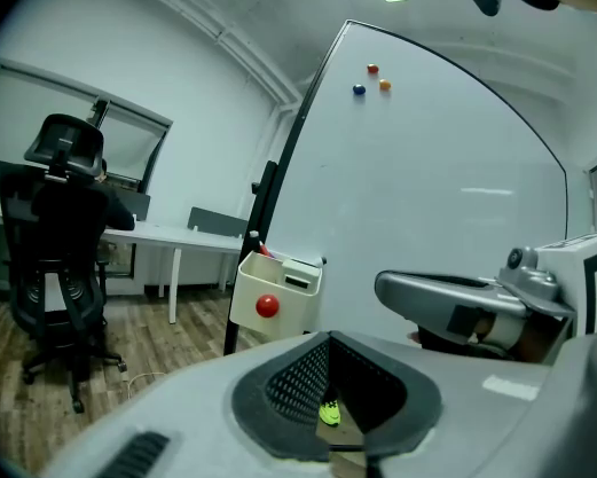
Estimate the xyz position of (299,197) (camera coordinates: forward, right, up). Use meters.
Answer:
(0.330, 0.001, 0.080)

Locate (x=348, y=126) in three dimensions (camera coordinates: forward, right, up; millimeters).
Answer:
(316, 98, 236)

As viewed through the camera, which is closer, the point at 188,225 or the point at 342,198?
the point at 342,198

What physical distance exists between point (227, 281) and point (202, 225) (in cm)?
89.3

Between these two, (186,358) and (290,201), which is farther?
(186,358)

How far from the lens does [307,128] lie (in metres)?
0.33

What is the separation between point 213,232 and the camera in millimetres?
1990

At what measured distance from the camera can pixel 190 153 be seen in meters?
1.65

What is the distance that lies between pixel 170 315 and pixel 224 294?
929 mm

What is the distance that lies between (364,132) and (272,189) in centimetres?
22.5

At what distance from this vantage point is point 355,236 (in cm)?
31.5

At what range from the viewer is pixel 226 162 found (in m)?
1.98

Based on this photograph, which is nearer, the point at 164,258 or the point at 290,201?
the point at 290,201

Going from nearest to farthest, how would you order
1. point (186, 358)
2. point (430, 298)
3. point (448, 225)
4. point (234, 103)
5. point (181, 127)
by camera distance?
point (430, 298) < point (448, 225) < point (186, 358) < point (181, 127) < point (234, 103)

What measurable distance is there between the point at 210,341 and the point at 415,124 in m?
1.77

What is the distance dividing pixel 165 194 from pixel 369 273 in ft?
6.67

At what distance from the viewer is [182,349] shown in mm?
1055

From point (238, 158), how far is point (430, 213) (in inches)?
89.61

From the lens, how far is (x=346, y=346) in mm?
81

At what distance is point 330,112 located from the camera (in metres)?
0.32

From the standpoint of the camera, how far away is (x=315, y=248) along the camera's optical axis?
1.066 feet

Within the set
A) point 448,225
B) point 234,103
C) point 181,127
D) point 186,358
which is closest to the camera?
point 448,225

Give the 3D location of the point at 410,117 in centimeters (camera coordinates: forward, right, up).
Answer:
(29.8, 24.3, 28.2)
